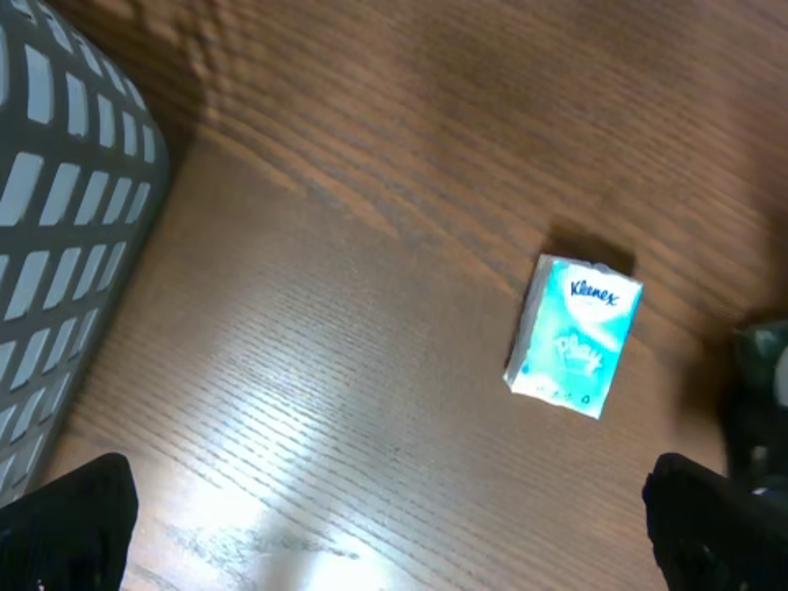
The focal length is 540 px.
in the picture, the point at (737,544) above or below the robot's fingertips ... below
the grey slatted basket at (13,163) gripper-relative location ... 10.8 cm to the left, 3.9 cm up, 8.4 cm forward
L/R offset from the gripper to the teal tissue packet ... 10.2 cm to the right
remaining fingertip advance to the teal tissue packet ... 17.5 cm
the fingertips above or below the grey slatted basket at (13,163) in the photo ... below
